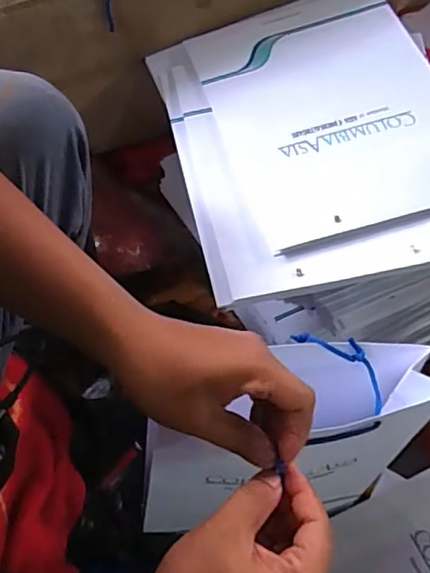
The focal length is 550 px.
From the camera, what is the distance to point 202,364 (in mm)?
362

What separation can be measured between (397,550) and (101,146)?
0.694 m

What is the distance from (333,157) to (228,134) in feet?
0.407

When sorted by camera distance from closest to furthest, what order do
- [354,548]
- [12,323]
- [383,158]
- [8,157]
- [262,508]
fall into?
[262,508], [8,157], [12,323], [383,158], [354,548]

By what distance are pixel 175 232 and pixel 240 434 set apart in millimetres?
520

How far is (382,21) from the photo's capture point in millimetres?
691

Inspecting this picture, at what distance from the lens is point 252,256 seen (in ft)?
1.840

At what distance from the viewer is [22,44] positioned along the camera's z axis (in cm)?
61.8

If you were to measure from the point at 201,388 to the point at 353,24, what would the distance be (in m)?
0.550

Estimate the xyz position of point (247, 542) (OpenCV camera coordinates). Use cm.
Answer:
(1.9, 15.4, 33.9)

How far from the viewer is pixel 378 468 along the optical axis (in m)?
0.603

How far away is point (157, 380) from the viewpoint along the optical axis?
14.26 inches

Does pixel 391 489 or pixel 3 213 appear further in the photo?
pixel 391 489

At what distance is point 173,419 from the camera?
37.0cm

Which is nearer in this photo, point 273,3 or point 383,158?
point 383,158

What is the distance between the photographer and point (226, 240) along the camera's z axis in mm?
562

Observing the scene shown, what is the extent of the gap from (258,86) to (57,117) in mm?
311

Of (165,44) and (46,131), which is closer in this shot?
(46,131)

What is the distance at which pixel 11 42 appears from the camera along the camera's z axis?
2.006 ft

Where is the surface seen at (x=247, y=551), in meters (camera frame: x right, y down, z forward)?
(0.019, 0.158, 0.336)

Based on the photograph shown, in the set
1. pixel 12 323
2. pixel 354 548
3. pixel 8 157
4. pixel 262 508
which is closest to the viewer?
pixel 262 508

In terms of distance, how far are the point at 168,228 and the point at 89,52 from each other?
11.26 inches

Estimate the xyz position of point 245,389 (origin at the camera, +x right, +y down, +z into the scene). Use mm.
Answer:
(19, 66, 360)
